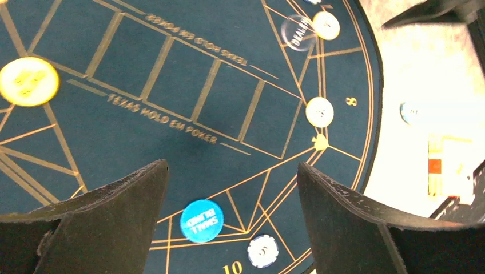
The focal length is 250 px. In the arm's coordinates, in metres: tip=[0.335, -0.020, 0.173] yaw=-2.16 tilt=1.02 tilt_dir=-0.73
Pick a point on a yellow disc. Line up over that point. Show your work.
Yellow disc: at (29, 76)
Going straight down, the gripper lands at: (207, 167)
Offset right in the image ≈ -0.191 m
Offset up in the image ≈ 0.092 m
Image right, in the arm's axes = (cos(yaw), sin(yaw)) = (cos(-2.16), sin(-2.16)) = (-0.556, -0.831)
Image up, in the arm's axes = (-sin(yaw), cos(yaw)) = (0.831, -0.556)
Move = offset right × image right + offset up × image up = -0.191 × (-0.556, -0.831) + 0.092 × (0.831, -0.556) = (0.183, 0.108) m
Target = tip + move = (0.335, -0.020) + (0.183, 0.108) = (0.518, 0.088) m
Length of the move = √(0.183² + 0.108²) = 0.212 m
Lined up already (within 0.02 m)? 0.212 ≥ 0.02, so no
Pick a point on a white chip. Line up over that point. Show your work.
White chip: at (263, 251)
Going straight down, the gripper lands at: (207, 167)
Offset right in the image ≈ 0.073 m
Offset up in the image ≈ -0.104 m
Image right, in the arm's axes = (cos(yaw), sin(yaw)) = (cos(-2.16), sin(-2.16)) = (-0.556, -0.831)
Image up, in the arm's axes = (-sin(yaw), cos(yaw)) = (0.831, -0.556)
Move = offset right × image right + offset up × image up = 0.073 × (-0.556, -0.831) + (-0.104) × (0.831, -0.556) = (-0.127, -0.003) m
Target = tip + move = (0.335, -0.020) + (-0.127, -0.003) = (0.208, -0.023) m
Length of the move = √((-0.127)² + (-0.003)²) = 0.127 m
Lined up already (within 0.02 m)? 0.127 ≥ 0.02, so no
